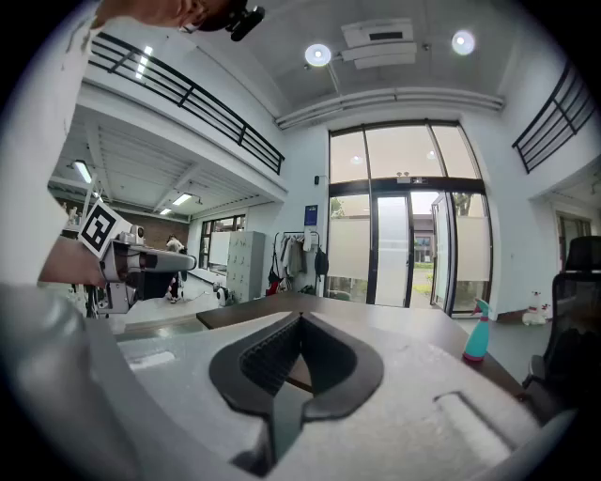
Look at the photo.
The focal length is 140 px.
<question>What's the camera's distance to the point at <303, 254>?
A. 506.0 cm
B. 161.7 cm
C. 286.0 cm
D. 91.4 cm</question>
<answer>C</answer>
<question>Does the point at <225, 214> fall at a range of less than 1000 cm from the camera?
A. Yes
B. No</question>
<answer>A</answer>
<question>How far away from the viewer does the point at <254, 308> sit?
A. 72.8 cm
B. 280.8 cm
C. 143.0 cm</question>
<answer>A</answer>
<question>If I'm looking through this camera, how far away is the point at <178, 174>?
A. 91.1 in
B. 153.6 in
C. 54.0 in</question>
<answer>A</answer>
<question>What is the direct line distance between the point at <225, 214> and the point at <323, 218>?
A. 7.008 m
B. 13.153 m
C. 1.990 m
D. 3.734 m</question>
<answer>D</answer>
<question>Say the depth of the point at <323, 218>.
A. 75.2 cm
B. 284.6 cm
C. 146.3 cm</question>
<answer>B</answer>
